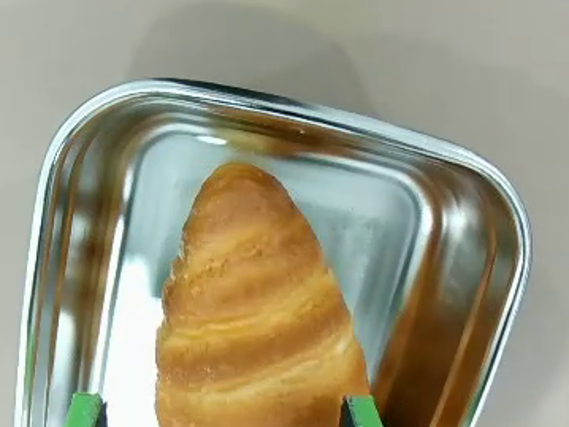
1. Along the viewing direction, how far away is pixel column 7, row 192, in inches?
7.2 in
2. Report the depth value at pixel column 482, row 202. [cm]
15.3 cm
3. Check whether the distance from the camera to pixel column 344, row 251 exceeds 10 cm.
yes
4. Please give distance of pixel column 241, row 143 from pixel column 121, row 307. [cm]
7.0 cm
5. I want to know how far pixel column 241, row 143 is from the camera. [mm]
183 mm
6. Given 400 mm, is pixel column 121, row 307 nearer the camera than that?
yes
